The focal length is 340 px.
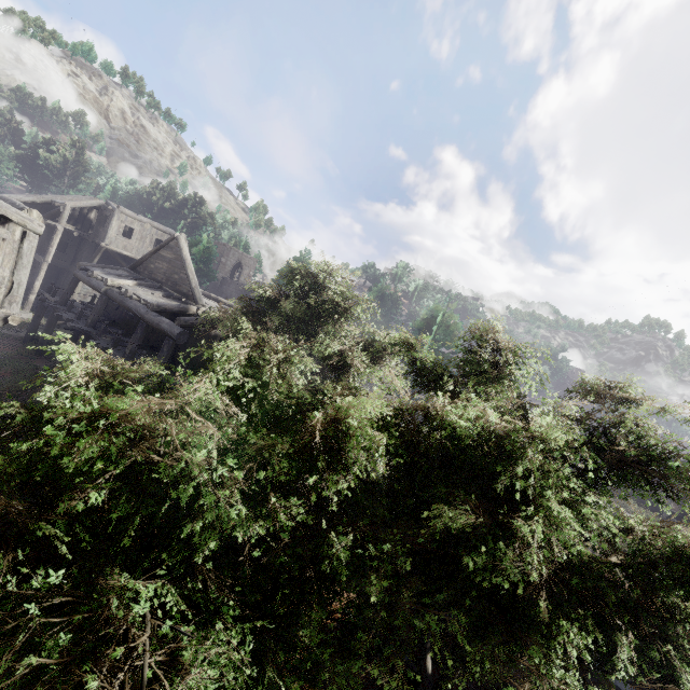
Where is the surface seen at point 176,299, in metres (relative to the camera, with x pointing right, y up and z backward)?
(-8.41, 2.28, -17.20)

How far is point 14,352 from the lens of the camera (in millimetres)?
19625

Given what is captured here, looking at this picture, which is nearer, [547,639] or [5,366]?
[547,639]

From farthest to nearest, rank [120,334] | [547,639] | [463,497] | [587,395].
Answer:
[120,334]
[587,395]
[547,639]
[463,497]

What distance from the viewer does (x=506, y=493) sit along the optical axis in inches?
177

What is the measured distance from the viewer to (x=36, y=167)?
179 feet

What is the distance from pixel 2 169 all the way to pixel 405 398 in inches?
3419

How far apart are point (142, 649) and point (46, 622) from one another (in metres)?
0.84

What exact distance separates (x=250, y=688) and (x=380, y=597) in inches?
64.0

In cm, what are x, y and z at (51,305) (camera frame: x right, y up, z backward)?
(-1601, 214, -1880)

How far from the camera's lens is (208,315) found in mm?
12117

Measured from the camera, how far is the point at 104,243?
25672mm

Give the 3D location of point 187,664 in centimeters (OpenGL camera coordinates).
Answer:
(-131, -264, -285)

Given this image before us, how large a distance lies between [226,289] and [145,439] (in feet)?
162

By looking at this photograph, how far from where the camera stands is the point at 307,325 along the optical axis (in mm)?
12664

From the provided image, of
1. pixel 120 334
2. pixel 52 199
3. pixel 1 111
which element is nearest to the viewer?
pixel 120 334

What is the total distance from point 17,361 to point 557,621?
80.9 ft

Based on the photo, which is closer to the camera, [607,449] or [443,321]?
[607,449]

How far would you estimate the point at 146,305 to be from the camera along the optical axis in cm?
1551

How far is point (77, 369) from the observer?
479cm

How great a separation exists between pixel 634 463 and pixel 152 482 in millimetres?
6954

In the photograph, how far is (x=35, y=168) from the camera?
54.6 m

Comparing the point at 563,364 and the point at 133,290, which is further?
the point at 563,364
